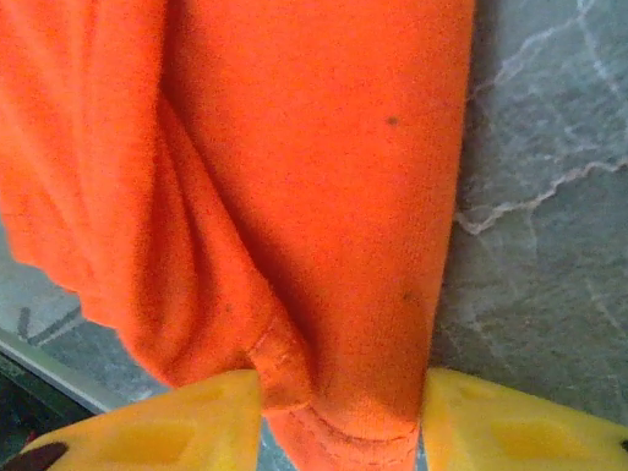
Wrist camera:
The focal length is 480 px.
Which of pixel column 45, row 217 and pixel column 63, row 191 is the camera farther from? pixel column 45, row 217
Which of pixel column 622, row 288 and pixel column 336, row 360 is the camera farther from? pixel column 336, row 360
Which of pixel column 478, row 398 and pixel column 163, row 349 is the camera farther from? pixel column 163, row 349
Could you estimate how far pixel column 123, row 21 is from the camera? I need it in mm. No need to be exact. 82
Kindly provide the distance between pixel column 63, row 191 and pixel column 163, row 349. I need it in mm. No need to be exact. 48
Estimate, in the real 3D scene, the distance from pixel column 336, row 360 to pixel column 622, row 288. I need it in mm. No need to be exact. 50
